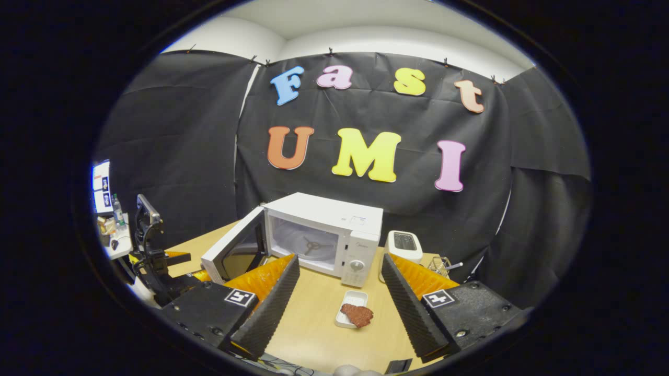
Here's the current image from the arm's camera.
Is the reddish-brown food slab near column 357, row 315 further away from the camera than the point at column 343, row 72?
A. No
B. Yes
A
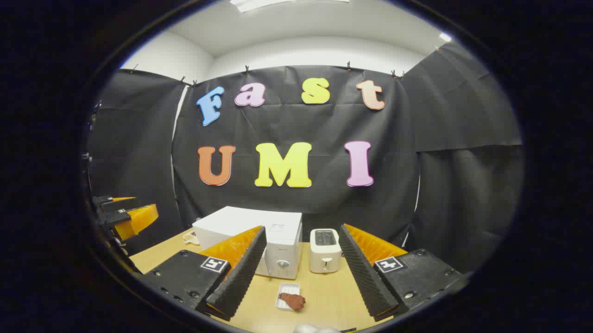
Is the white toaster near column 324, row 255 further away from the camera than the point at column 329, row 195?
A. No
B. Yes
A
